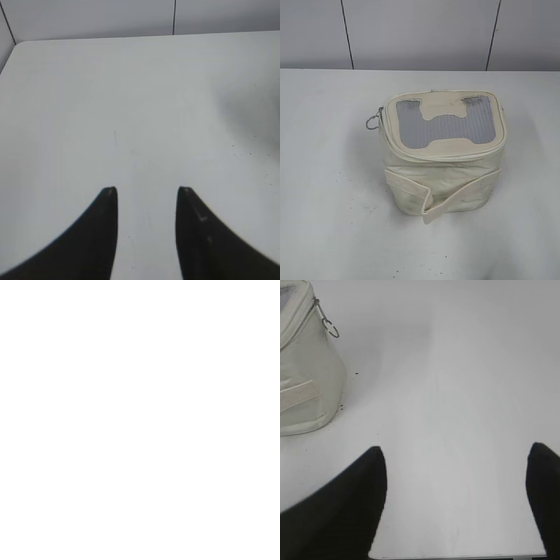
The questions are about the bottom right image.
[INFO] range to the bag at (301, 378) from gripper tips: 27.1 centimeters
